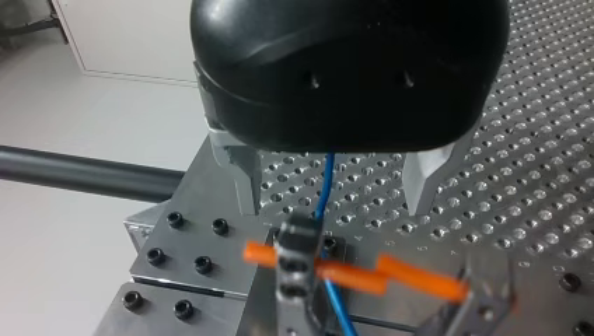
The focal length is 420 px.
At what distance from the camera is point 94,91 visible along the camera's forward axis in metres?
1.608

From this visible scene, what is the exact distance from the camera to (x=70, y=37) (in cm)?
156.8

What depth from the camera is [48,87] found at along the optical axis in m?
1.630

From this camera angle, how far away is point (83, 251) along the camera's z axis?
1.134m

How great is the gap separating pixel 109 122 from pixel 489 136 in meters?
1.402

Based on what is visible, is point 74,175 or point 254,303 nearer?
point 254,303

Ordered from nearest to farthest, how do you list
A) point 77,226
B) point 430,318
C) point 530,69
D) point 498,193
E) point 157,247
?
point 430,318
point 157,247
point 498,193
point 530,69
point 77,226

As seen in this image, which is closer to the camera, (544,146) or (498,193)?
(498,193)

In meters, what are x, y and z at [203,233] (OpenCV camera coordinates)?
(-0.064, 0.037, 0.280)

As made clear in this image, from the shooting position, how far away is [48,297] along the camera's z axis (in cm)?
103.8

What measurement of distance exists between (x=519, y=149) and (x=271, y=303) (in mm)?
235

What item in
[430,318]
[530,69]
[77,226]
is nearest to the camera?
[430,318]

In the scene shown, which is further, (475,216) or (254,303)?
(475,216)

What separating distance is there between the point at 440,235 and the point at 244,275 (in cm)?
13.0

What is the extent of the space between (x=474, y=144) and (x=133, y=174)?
0.924 ft

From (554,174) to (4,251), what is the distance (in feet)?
4.229

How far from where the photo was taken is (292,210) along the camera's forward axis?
0.295m

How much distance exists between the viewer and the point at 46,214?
4.007 ft

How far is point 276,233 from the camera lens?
0.273 meters

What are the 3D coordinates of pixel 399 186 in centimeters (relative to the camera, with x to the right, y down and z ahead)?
(7.2, 0.7, 31.0)

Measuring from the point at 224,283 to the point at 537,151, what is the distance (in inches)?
10.25

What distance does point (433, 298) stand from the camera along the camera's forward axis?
245 mm

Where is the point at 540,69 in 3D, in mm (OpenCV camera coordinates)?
(238, -108, 426)
